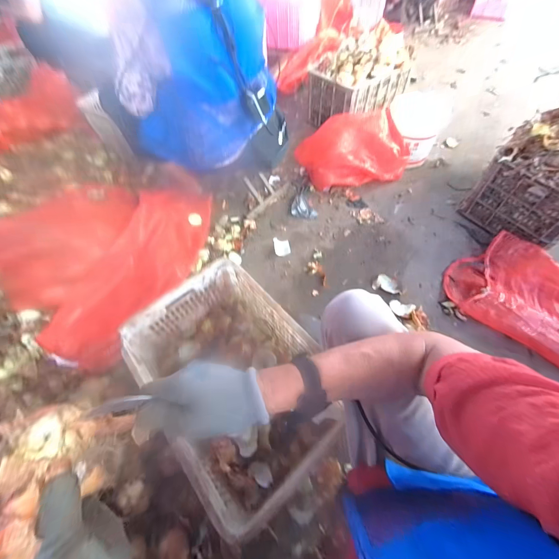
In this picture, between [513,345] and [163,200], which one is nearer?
[513,345]

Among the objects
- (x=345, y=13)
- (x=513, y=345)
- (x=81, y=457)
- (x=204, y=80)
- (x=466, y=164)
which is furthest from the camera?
(x=345, y=13)

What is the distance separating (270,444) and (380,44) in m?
1.742

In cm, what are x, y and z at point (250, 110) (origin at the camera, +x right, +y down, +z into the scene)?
(-9.4, -54.3, 85.1)

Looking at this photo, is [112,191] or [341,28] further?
[341,28]

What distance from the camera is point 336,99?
133.1cm

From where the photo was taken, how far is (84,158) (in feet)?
4.140

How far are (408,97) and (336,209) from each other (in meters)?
0.968

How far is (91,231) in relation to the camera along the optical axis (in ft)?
2.905

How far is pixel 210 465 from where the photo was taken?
58.9cm

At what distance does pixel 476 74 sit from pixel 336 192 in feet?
4.994

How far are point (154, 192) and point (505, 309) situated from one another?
135.9 centimetres

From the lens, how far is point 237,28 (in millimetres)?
712

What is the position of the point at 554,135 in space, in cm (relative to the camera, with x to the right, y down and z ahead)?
(88.4, -46.5, 85.0)

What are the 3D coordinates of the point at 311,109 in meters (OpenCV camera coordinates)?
(0.177, -0.939, 1.463)

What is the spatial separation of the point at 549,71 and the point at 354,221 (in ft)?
6.290

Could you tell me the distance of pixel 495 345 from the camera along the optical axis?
2.914ft

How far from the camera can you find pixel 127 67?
0.750 m

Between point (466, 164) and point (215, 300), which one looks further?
point (466, 164)

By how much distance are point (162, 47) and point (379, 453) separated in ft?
3.415

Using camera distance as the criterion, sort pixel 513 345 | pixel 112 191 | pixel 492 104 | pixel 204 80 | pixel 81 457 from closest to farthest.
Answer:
pixel 81 457 → pixel 204 80 → pixel 513 345 → pixel 112 191 → pixel 492 104

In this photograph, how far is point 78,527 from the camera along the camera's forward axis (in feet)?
0.817

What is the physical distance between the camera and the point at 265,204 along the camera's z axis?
121.5 centimetres
